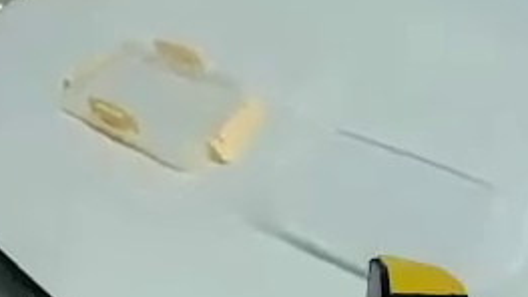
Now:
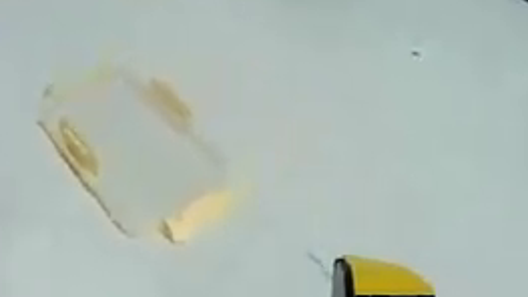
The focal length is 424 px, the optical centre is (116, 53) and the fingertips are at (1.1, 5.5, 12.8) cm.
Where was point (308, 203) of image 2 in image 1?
[325, 94]
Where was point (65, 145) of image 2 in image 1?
[98, 118]
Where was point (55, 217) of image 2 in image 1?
[107, 180]
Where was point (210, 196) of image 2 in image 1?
[237, 115]
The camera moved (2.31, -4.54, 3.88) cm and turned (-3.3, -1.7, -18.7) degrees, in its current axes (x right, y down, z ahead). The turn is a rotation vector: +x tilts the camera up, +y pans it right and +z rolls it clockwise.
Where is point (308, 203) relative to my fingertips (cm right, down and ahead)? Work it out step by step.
Same point in image 1: (325, 94)
Lens distortion: too large to triangulate
Estimated depth ≈ 30.3 cm
Right of the camera ≈ 15.5 cm
Down from the camera ≈ 12.1 cm
Offset = (right, down, depth) - fingertips = (15.5, 12.1, 30.3) - (1.1, 5.5, 12.8) = (14.4, 6.6, 17.5) cm
Between the fingers? no
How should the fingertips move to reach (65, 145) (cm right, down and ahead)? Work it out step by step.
Same point in image 1: (98, 118)
Lens distortion: small
Corrected for the turn = (98, 118) rotated by (3.3, 1.7, 18.7) degrees = (95, 86)
Parallax in y = 86 - 145 = -59 px
Pixels from centre = 86 - 53 = 33 px
Depth = (focal length × move down - pixels from centre × move ahead) / parallax = (424 × (-4.54) - 33 × 3.88) / (-59) = (-1924.96 - 128.04) / (-59) = -2053 / (-59) = 34.8 cm
Right of the camera ≈ -4.3 cm
Down from the camera ≈ 7.7 cm
Offset = (right, down, depth) - fingertips = (-4.3, 7.7, 34.8) - (1.1, 5.5, 12.8) = (-5.4, 2.2, 22.0) cm
Between the fingers? no
